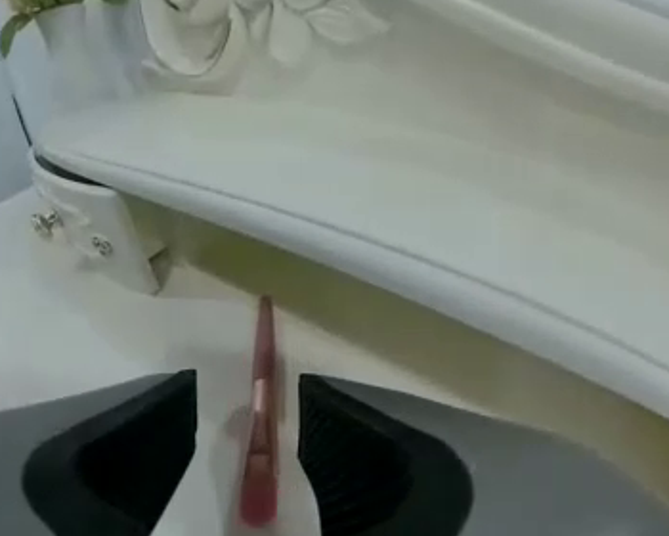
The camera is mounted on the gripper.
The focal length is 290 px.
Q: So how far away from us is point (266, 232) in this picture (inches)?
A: 3 inches
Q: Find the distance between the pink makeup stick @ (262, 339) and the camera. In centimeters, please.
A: 15 centimeters
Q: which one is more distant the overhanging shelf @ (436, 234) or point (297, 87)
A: point (297, 87)
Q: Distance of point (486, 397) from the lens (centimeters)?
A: 15 centimeters
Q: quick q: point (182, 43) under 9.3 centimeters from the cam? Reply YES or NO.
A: NO
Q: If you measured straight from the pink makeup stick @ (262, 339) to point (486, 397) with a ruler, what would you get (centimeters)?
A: 12 centimeters
